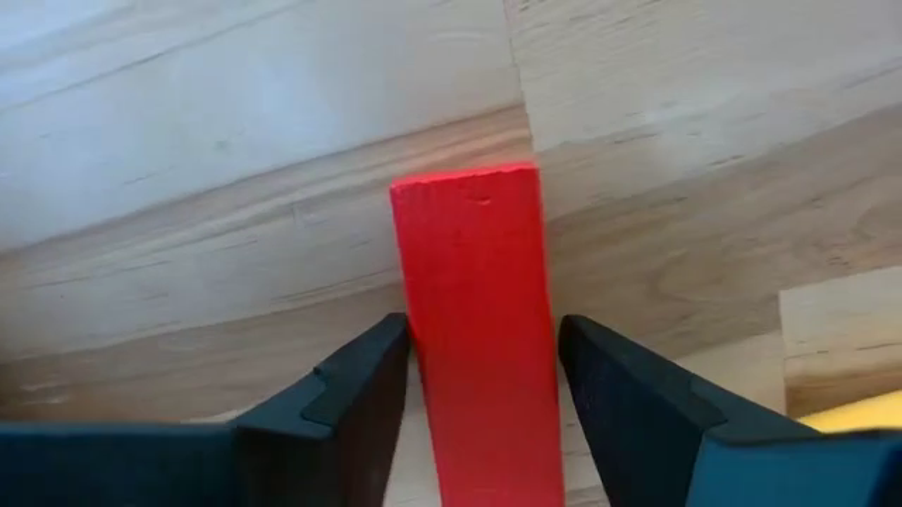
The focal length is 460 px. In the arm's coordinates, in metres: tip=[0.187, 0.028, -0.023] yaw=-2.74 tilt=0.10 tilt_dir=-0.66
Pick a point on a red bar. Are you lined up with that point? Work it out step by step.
Red bar: at (471, 254)
Spot straight below the gripper: (496, 337)
Gap right in the image ≈ -0.006 m
Gap up in the image ≈ 0.025 m
Image right, in the arm's axes = (cos(yaw), sin(yaw)) = (cos(-2.74), sin(-2.74)) = (-0.920, -0.391)
Image up, in the arm's axes = (-sin(yaw), cos(yaw)) = (0.391, -0.920)
Move = gap right × image right + gap up × image up = -0.006 × (-0.920, -0.391) + 0.025 × (0.391, -0.920) = (0.015, -0.021) m
New position = tip + move = (0.187, 0.028) + (0.015, -0.021) = (0.202, 0.007) m
Length of the move = √(0.015² + (-0.021)²) = 0.026 m
Lined up (within 0.02 m)? 0.026 ≥ 0.02, so no
